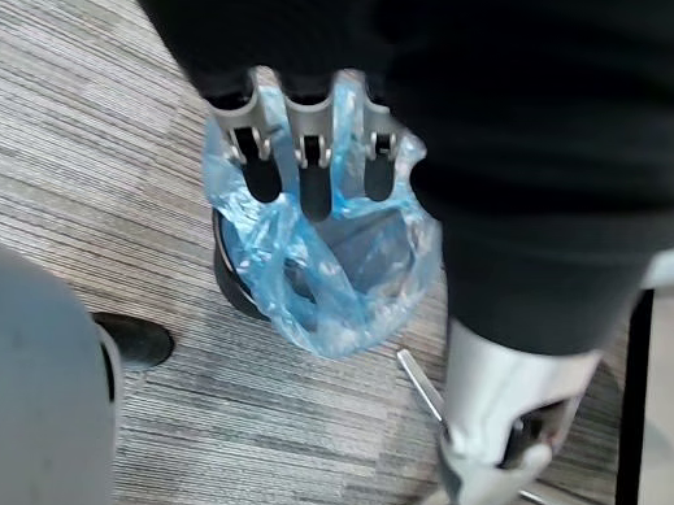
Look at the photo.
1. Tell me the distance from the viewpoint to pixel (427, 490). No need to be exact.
0.66 m.
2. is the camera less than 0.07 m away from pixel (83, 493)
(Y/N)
N
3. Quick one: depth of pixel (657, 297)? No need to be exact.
I'd say 0.88 m.
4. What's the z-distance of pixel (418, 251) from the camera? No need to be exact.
0.42 m, roughly.
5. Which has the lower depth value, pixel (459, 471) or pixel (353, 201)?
That would be pixel (459, 471).
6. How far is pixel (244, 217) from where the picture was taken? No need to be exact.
Looks like 0.34 m.
